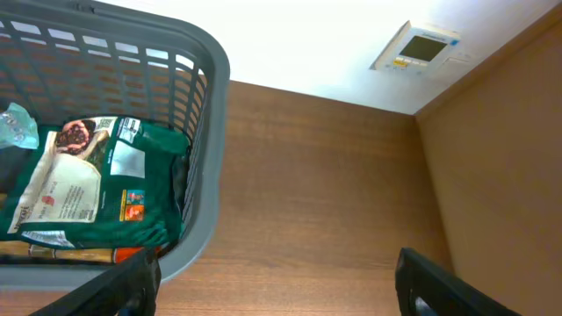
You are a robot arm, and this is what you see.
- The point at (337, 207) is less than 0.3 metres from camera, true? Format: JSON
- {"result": false}
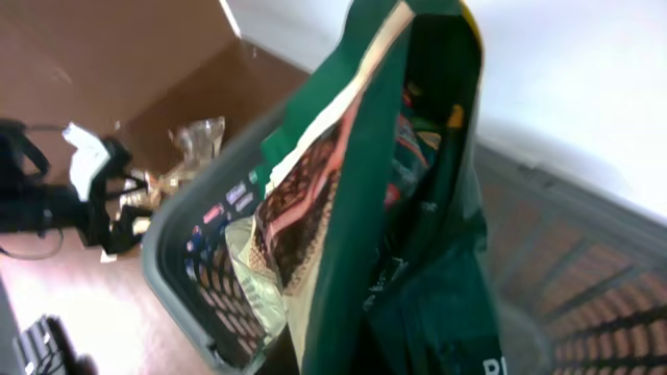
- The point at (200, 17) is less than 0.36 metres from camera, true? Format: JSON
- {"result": false}
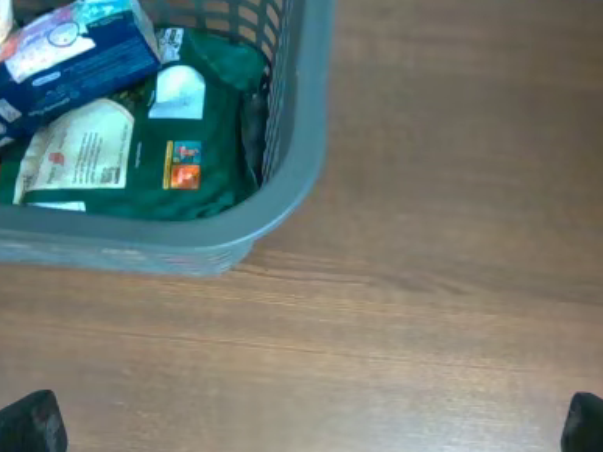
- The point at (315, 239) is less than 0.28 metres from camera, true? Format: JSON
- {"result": false}
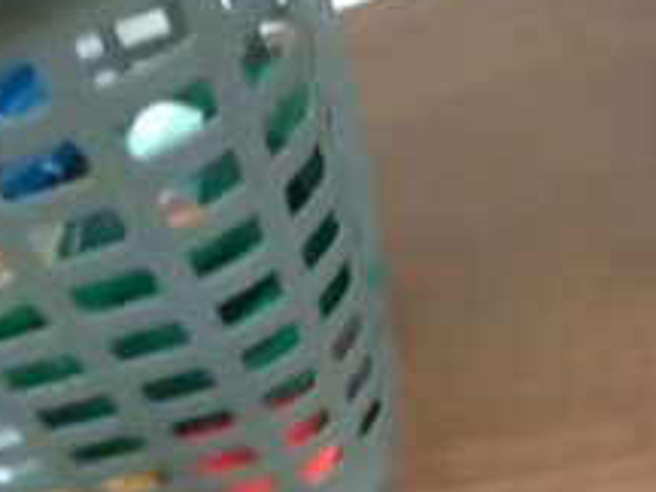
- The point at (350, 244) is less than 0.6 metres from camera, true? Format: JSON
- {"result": true}
